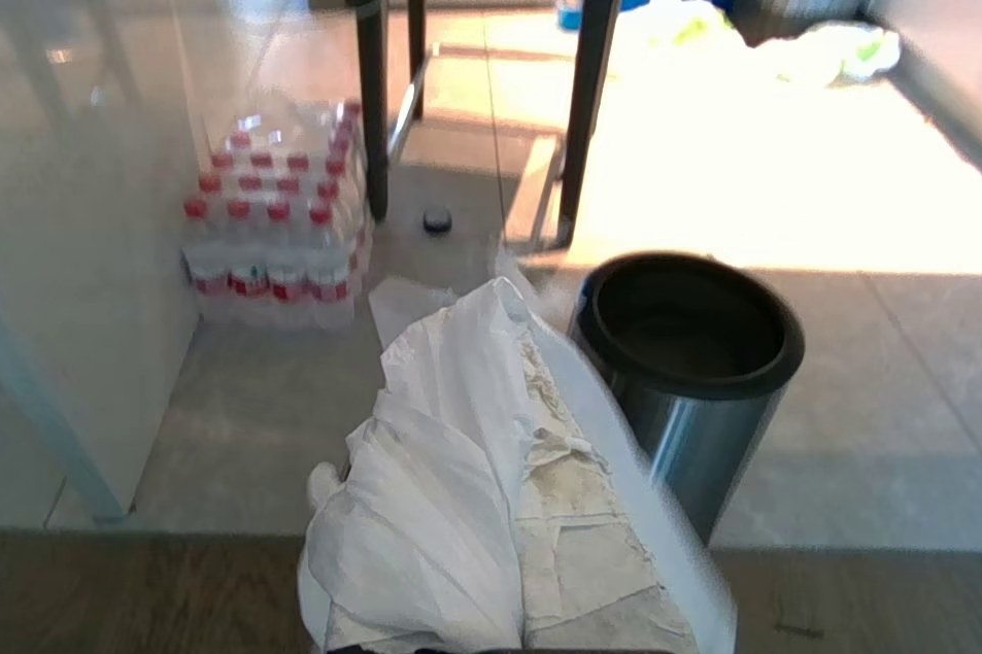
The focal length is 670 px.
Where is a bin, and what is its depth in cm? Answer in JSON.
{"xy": [686, 333], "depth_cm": 72.1}
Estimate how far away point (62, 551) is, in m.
0.83
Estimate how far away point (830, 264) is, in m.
1.19
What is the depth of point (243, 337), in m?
1.08
